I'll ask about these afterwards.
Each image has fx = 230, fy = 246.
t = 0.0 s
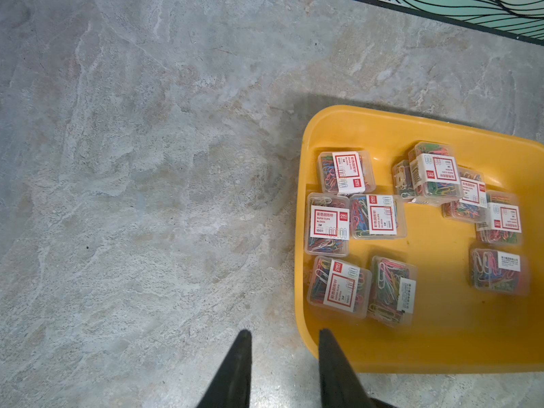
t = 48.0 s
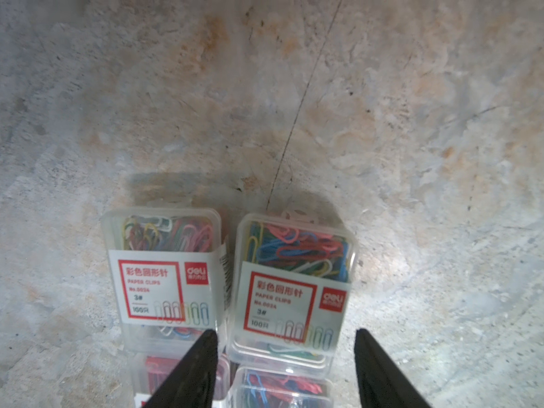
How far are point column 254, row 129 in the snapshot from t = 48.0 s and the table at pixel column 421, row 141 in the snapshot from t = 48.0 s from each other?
About 8.0 cm.

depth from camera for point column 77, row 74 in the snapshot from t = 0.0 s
About 29.3 cm.

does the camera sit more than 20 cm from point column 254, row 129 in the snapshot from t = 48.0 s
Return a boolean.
False

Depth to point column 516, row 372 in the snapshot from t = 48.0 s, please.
About 12.2 cm.

